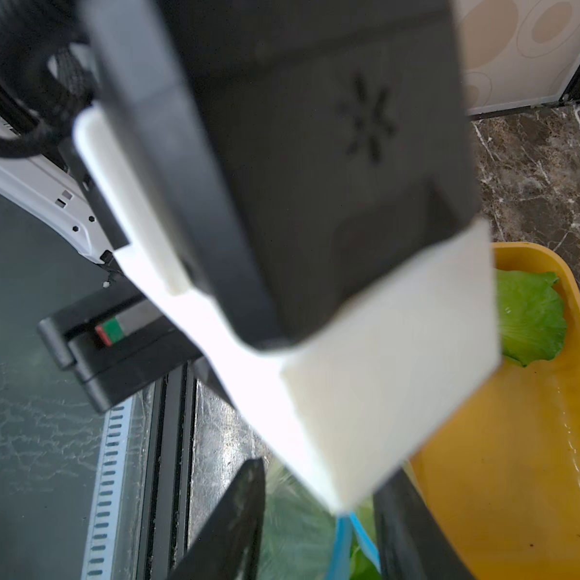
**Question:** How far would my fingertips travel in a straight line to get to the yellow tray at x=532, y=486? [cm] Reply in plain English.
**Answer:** My estimate: 41.1cm.

